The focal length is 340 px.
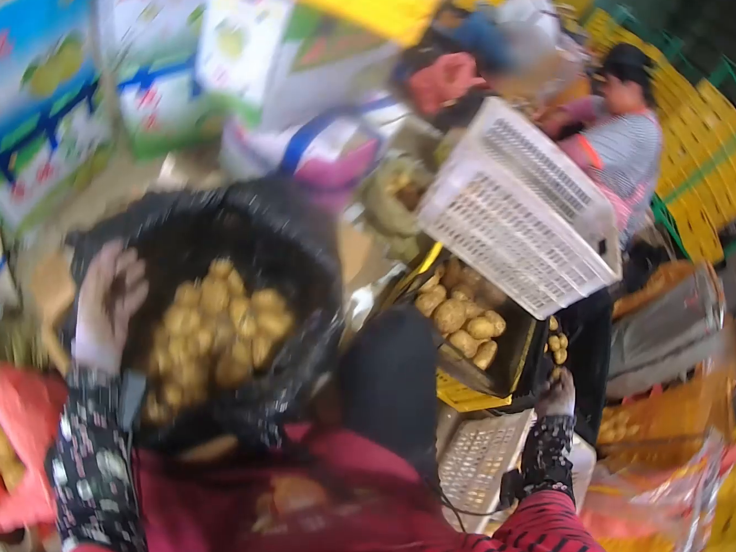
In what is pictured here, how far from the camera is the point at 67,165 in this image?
0.60 m

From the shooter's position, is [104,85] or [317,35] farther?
[104,85]

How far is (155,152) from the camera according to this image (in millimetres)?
874

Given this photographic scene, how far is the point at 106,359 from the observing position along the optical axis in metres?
0.29

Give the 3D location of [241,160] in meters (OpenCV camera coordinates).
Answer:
(-0.341, -0.315, 0.844)

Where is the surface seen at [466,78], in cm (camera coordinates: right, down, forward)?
(46.7, -89.0, 131.5)

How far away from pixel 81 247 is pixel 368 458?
574 mm

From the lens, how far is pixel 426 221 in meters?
0.84

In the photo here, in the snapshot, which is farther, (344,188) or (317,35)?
(344,188)

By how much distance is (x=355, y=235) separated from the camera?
0.64 meters

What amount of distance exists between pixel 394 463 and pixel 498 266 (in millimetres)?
557

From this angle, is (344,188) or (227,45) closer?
(227,45)

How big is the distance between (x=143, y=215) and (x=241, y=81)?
33.3 cm

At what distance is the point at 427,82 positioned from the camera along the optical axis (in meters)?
1.38

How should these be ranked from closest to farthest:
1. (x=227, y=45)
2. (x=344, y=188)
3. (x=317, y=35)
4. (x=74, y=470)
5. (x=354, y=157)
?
(x=74, y=470) → (x=317, y=35) → (x=227, y=45) → (x=354, y=157) → (x=344, y=188)

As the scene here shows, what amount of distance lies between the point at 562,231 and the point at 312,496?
72.1 centimetres

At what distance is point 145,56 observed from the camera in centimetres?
58.5

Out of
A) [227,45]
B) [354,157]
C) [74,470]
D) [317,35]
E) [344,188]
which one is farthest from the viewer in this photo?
[344,188]

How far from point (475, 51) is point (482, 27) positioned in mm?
195

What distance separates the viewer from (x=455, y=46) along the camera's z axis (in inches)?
71.21

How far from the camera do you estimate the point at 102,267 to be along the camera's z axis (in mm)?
303

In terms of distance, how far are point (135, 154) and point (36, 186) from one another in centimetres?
35.8

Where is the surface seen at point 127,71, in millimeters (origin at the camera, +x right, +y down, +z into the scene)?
(-603, -525, 588)
